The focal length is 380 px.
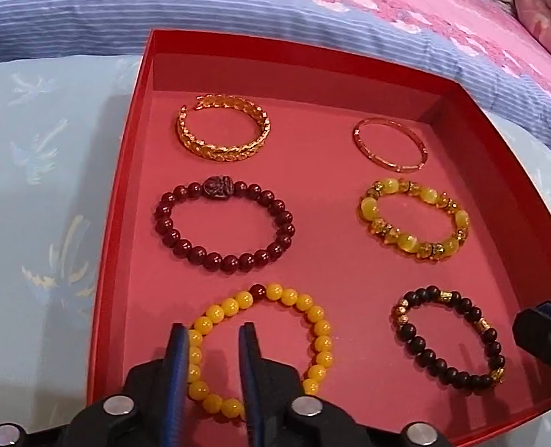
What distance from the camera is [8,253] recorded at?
0.15m

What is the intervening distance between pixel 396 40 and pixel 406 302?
293mm

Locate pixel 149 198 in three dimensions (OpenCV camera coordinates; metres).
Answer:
(-0.064, -0.013, 0.186)

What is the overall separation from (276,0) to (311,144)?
18.1cm

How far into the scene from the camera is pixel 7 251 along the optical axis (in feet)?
0.48

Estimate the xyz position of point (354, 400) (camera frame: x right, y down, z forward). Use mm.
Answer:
(37, 75, 149)

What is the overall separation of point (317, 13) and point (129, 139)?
26.8 centimetres

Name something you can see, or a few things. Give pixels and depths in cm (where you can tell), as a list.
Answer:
- black bead bracelet (444,370)
- red tray (334,64): 25.0 cm
- yellow bead bracelet (301,304)
- thin copper bangle (390,144)
- yellow stone bracelet (415,221)
- dark red bead bracelet (224,229)

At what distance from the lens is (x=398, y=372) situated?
162 millimetres

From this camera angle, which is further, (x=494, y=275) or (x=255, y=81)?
(x=255, y=81)

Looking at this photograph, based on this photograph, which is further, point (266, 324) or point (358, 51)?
point (358, 51)

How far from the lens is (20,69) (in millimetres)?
237

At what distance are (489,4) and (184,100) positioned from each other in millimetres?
1108

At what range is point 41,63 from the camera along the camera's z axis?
24.7cm

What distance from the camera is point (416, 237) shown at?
21.7cm

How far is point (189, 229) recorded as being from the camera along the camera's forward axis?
180mm

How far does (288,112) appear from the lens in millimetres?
259

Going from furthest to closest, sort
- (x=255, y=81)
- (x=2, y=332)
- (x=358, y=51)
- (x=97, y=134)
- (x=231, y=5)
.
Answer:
(x=358, y=51)
(x=231, y=5)
(x=255, y=81)
(x=97, y=134)
(x=2, y=332)
